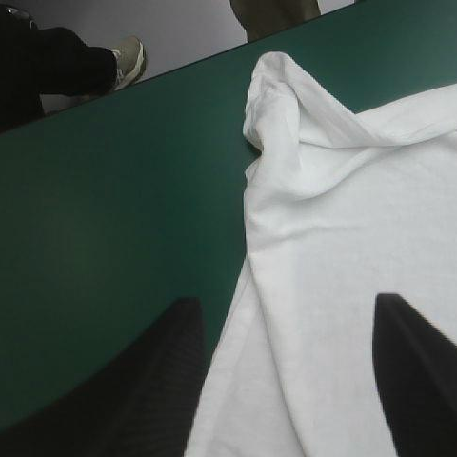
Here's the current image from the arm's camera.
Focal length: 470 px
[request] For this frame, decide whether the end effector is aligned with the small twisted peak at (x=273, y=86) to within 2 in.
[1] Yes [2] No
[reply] [1] Yes
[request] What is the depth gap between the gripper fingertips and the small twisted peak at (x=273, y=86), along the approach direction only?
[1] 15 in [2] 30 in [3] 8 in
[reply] [1] 15 in
